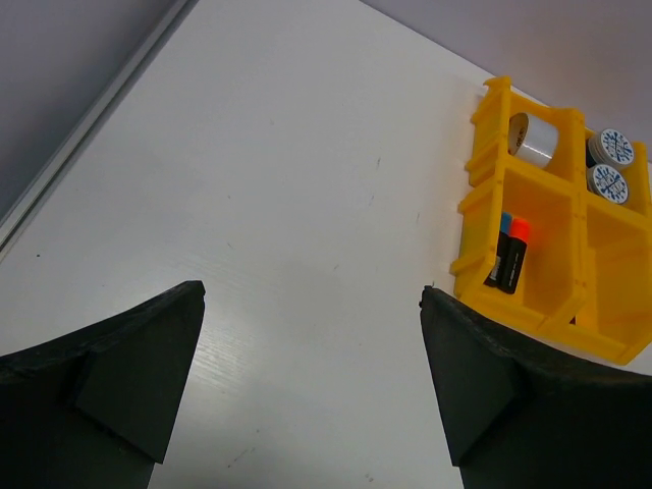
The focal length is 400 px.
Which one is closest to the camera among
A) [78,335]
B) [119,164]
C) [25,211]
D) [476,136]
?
[78,335]

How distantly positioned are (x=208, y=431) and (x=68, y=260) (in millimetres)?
204

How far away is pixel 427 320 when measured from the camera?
138 millimetres

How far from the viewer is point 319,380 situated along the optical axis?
0.402m

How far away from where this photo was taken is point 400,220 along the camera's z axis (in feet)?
1.622

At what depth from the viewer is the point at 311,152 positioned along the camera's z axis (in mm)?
488

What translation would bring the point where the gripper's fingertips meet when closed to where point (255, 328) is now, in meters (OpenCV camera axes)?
(-0.065, 0.064, 0.250)

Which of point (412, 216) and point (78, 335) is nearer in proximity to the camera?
point (78, 335)

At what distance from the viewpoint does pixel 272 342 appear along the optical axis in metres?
0.400

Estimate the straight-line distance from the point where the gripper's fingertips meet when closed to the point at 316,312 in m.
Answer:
0.279

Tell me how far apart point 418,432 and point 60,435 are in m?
0.404

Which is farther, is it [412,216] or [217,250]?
[412,216]

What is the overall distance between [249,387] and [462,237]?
12.49 inches

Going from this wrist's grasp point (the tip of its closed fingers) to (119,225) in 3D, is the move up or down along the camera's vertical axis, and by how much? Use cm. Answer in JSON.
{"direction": "up", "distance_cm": 3.9}

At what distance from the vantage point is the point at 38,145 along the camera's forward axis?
0.405m

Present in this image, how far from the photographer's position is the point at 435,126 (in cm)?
56.5

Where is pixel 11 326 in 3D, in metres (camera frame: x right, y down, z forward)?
(-0.270, 0.067, 0.339)

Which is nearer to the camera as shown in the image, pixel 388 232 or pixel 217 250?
pixel 217 250

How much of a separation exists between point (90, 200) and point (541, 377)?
0.429 meters

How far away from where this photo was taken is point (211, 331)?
15.21 inches

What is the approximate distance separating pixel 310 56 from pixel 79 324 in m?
0.425

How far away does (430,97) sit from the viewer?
581 mm

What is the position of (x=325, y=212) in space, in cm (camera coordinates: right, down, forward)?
(-0.1, -4.2, 46.7)

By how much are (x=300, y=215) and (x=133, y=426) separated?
0.367m

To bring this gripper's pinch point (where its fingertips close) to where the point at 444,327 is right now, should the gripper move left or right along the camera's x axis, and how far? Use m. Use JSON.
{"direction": "right", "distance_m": 0.041}

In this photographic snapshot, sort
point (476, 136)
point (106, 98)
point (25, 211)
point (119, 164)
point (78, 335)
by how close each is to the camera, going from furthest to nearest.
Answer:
1. point (476, 136)
2. point (106, 98)
3. point (119, 164)
4. point (25, 211)
5. point (78, 335)

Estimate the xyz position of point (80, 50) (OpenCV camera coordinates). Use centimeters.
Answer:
(-26.4, -21.3, 42.7)
